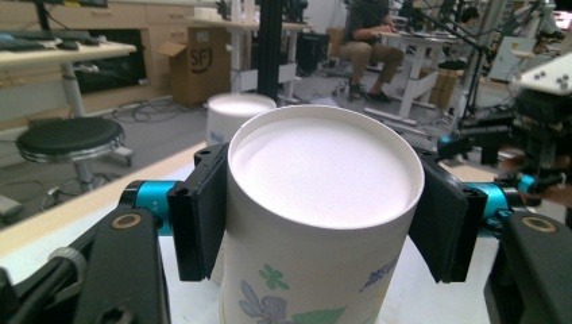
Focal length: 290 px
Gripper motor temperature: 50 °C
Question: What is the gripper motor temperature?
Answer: 50 °C

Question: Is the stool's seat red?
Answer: No, it's black.

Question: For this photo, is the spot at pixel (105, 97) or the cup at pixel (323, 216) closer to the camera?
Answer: Closer: the cup at pixel (323, 216)

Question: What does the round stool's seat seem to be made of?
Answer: Black leather or vinyl

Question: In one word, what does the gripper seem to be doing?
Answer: Grasping

